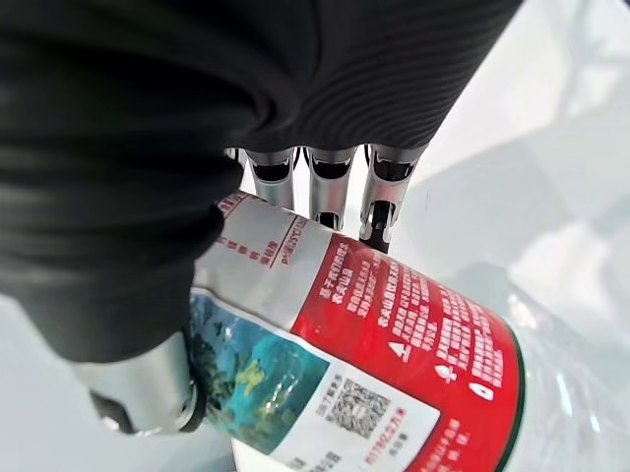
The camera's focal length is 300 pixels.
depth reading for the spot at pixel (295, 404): 8 centimeters
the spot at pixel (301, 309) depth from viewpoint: 9 centimeters
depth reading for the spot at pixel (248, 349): 9 centimeters
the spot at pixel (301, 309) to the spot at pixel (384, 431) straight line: 4 centimeters
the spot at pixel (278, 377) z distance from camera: 8 centimeters
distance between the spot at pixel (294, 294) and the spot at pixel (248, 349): 2 centimeters
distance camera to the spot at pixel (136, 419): 8 centimeters
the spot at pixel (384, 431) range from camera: 8 centimeters
